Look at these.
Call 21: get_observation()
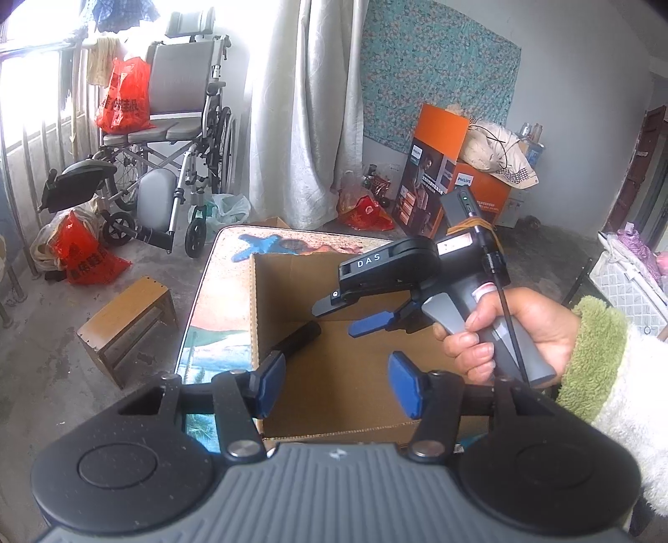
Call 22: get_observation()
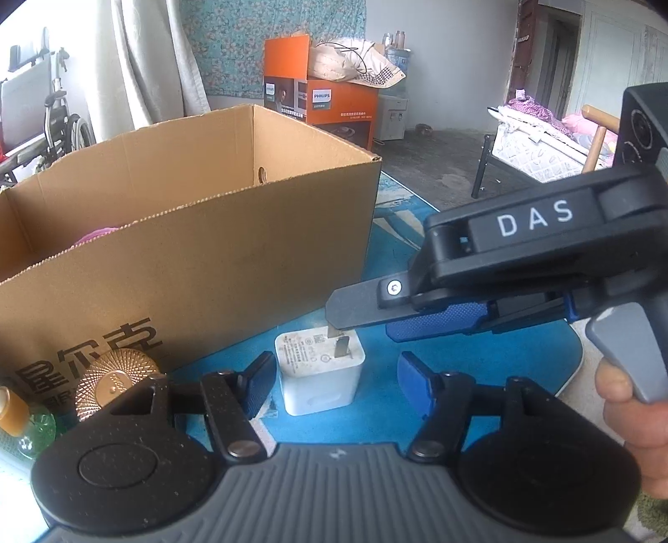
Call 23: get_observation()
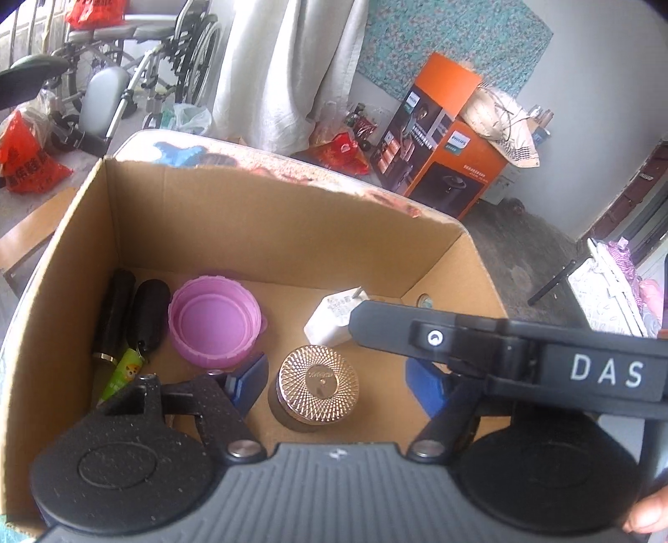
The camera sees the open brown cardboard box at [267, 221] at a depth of 23 centimeters.
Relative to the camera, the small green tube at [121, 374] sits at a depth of 17 centimeters.
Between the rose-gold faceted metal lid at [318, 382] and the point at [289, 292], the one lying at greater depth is the point at [289, 292].
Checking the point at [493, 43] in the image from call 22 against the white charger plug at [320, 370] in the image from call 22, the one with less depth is the white charger plug at [320, 370] in the image from call 22.
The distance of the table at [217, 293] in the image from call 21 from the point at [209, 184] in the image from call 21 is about 113 centimeters.
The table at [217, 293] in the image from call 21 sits 44 centimeters from the camera.
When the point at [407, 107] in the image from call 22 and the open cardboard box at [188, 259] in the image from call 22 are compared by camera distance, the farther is the point at [407, 107] in the image from call 22.
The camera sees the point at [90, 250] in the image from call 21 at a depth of 92 centimeters.
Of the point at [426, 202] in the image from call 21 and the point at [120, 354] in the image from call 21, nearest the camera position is the point at [120, 354] in the image from call 21.
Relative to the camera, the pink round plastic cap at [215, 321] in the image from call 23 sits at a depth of 23 centimeters.
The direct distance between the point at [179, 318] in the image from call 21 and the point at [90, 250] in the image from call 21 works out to 48 centimeters.
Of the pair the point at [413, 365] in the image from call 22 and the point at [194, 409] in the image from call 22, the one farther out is the point at [413, 365] in the image from call 22.
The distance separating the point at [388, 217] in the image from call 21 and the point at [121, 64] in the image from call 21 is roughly 156 centimeters.
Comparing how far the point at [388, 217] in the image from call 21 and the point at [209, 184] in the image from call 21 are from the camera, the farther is the point at [388, 217] in the image from call 21.
